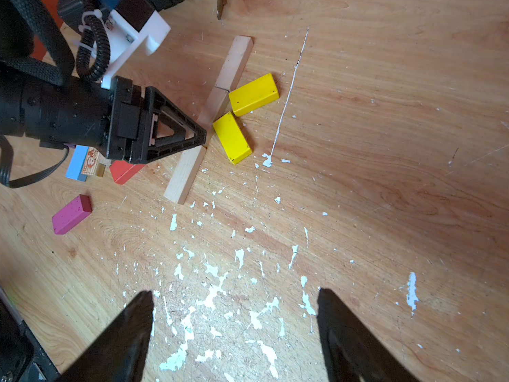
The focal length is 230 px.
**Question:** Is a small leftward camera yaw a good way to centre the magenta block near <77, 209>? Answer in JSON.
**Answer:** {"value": "yes"}

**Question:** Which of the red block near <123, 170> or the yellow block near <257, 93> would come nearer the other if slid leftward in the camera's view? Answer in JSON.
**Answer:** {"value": "the yellow block"}

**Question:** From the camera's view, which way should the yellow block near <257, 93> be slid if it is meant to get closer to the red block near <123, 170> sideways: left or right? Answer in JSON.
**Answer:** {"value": "left"}

